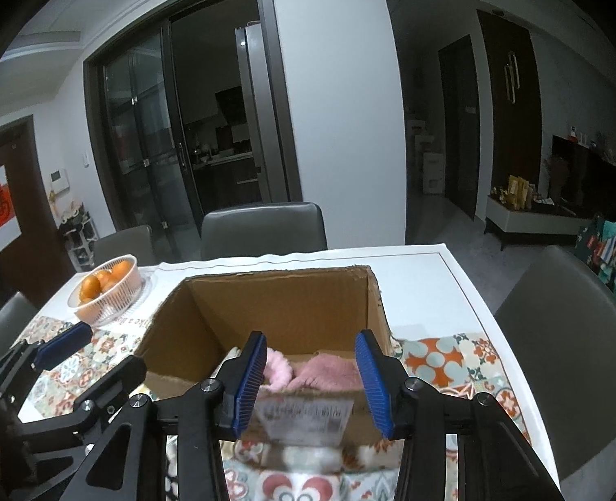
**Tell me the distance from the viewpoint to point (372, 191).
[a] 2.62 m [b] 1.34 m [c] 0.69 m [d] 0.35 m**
[b]

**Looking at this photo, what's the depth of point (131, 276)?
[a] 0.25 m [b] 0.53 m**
[b]

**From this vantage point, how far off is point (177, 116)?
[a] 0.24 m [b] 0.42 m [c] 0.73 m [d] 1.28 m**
[d]

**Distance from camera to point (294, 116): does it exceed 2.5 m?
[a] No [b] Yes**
[a]

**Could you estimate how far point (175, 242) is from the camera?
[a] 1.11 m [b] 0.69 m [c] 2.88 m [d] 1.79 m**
[d]

